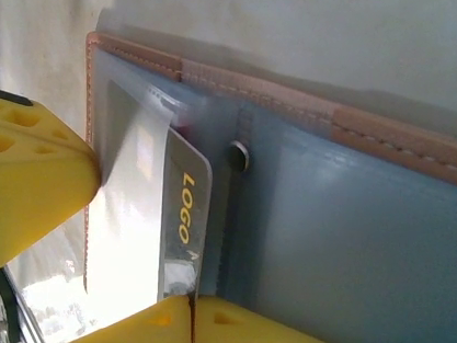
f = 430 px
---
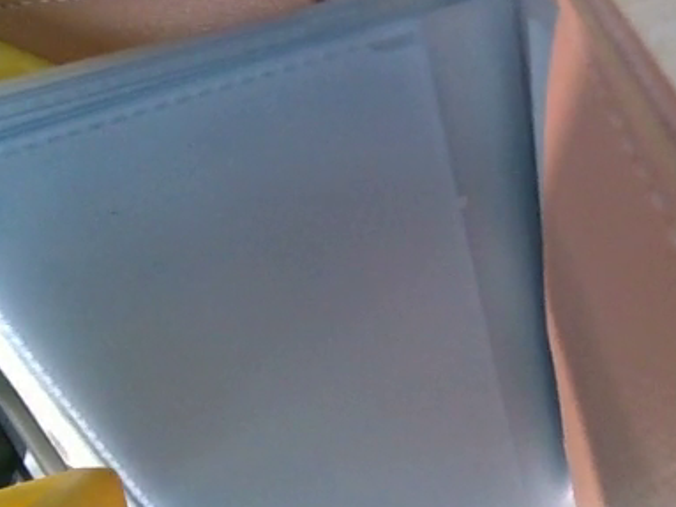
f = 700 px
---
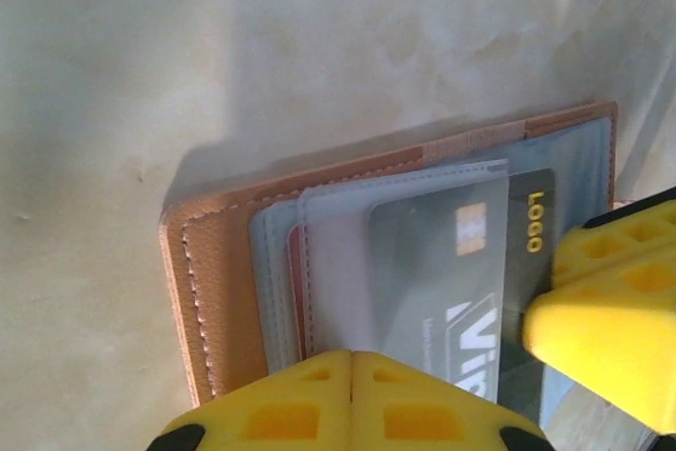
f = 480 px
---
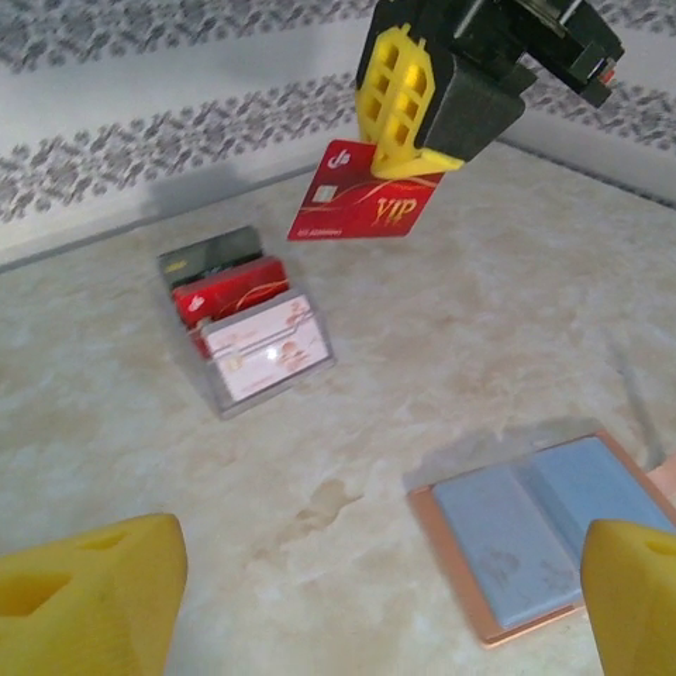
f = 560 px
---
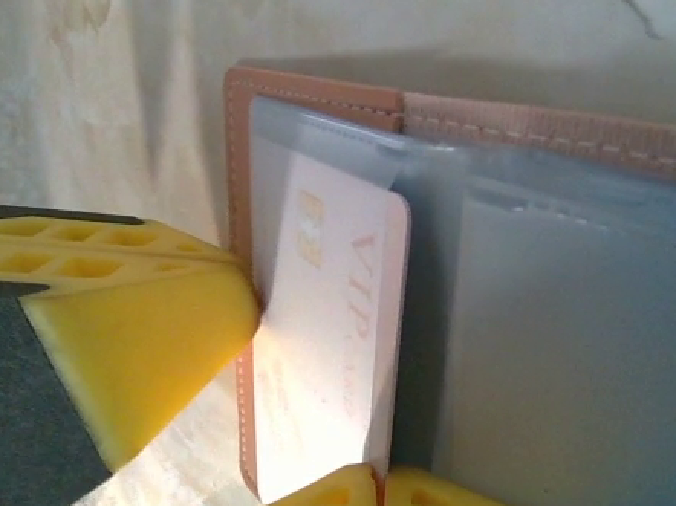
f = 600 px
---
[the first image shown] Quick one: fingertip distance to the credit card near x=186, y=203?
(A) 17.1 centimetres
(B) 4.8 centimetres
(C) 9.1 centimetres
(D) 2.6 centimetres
D
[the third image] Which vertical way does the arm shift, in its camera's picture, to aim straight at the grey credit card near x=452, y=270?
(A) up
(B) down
A
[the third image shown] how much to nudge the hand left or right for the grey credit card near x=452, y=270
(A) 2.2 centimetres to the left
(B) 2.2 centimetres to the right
B
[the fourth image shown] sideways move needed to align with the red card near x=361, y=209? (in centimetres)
1.1 centimetres to the left
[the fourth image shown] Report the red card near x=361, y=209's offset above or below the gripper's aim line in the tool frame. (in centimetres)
1.1 centimetres up
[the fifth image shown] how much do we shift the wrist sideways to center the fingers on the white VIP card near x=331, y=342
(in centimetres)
0.8 centimetres to the left
